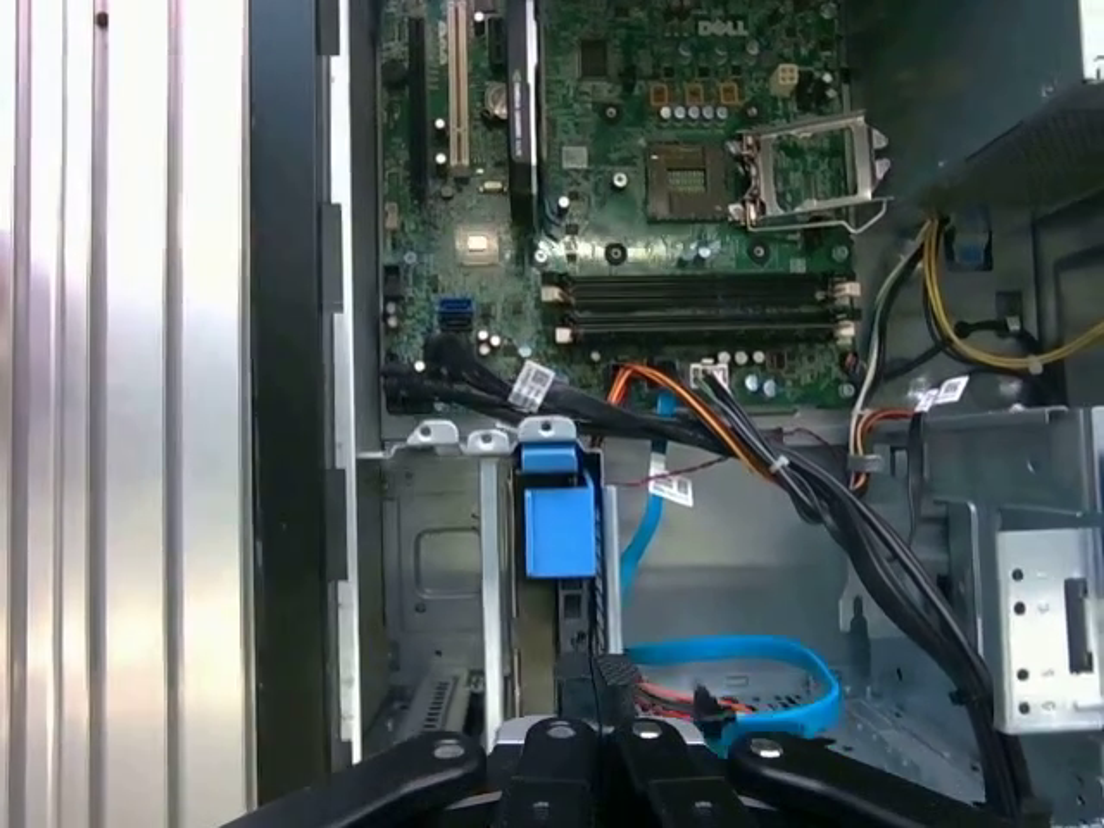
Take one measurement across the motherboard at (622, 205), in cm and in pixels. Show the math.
True size: about 21.8 cm
Endpoints: (383, 205), (818, 205)
Size in pixels = 818 - 383 = 435 px
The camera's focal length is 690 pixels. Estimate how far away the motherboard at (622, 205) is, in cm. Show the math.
Depth = focal length * true size / size in pixels = 690 * 21.8 / 435 = 34.6 cm
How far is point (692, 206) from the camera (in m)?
0.353
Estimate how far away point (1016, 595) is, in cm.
20.5
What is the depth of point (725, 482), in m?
0.370
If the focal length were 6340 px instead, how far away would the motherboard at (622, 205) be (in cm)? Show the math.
Depth = focal length * true size / size in pixels = 6340 * 21.8 / 435 = 317.7 cm
